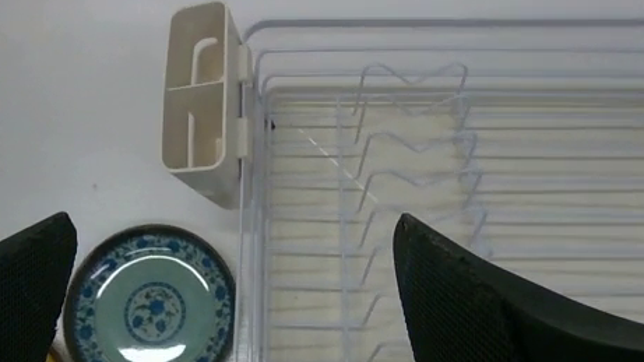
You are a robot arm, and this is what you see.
> In a horizontally flipped print of this photo, which half, left or right, should you tell a friend to check for the blue-rimmed plate @ 148,309?
right
> Looking at a transparency of this image from the side where it reads correctly, is the blue-rimmed plate @ 148,309 to the right or left?
left
